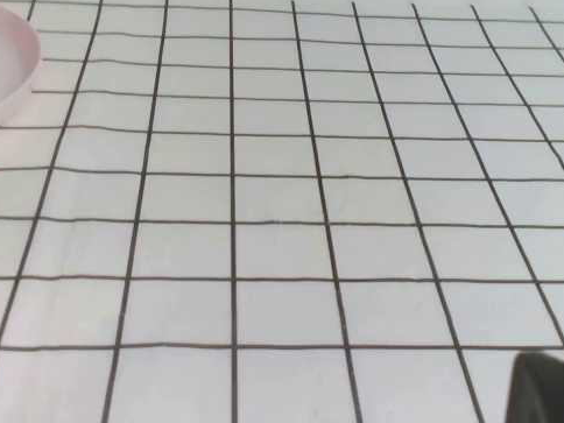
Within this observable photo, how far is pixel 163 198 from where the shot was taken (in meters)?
0.40

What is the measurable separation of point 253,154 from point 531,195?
0.570ft

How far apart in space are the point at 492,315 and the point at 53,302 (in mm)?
217

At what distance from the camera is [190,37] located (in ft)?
1.79

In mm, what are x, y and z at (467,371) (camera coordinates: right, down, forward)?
(86, 74, 331)

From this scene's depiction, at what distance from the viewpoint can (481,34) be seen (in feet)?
1.95

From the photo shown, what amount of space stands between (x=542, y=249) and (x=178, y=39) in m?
0.31

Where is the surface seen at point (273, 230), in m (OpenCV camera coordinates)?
(-0.005, 0.010, 0.392)

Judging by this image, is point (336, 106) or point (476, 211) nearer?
point (476, 211)

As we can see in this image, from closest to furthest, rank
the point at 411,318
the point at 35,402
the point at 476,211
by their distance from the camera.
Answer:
the point at 35,402, the point at 411,318, the point at 476,211

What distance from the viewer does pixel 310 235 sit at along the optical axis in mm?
391

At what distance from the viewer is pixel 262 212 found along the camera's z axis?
403 mm

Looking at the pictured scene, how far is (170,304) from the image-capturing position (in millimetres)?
342

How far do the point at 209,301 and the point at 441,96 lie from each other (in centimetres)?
26.2

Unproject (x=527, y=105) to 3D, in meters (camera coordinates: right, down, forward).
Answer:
(0.178, -0.077, 0.517)

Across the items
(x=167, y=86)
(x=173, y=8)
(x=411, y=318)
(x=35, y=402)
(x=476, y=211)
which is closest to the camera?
(x=35, y=402)

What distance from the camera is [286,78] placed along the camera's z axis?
0.52 metres

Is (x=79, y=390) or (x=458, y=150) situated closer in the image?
(x=79, y=390)

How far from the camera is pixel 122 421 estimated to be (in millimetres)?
293

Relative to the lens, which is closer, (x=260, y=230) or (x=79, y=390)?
(x=79, y=390)

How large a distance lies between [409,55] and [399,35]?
3.2cm

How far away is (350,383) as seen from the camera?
1.047 ft

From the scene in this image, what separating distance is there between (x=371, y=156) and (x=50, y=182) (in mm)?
197
